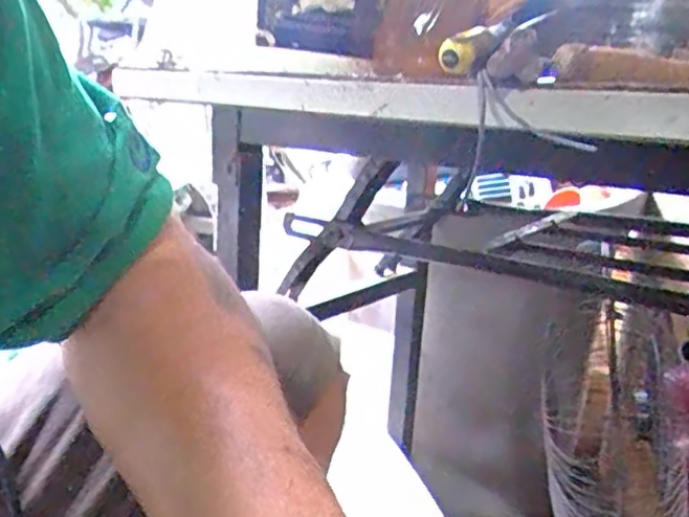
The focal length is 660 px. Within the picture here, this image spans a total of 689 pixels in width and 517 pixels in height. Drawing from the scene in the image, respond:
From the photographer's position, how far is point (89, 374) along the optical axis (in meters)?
0.30

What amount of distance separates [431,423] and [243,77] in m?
0.66

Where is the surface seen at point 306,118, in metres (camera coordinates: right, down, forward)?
(-0.031, -0.112, 0.532)

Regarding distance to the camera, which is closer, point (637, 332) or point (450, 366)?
point (637, 332)

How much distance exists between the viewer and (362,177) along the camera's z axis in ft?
1.92

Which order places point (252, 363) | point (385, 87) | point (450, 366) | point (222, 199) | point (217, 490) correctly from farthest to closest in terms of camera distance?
point (450, 366) → point (222, 199) → point (385, 87) → point (252, 363) → point (217, 490)

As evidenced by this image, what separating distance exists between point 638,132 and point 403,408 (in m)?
0.66

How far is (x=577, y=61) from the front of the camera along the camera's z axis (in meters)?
0.38

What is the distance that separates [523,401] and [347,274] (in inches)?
14.16

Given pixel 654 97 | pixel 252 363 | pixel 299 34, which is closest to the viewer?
pixel 252 363

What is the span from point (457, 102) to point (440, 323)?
0.55 metres

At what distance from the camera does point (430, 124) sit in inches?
17.64

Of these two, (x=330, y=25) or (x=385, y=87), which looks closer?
(x=385, y=87)

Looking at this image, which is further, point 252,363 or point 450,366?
point 450,366

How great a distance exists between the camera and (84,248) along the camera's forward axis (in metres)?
0.28

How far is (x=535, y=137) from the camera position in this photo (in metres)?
0.40

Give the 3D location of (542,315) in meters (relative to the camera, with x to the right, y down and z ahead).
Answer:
(0.230, 0.066, 0.771)

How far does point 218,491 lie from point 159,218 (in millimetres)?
136

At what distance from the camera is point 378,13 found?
0.55 metres

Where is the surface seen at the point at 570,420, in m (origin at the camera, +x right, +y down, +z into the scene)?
(0.290, 0.208, 0.853)

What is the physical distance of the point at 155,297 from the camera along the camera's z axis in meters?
0.29

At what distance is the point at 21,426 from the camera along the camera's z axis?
345mm

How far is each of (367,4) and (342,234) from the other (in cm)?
19.8
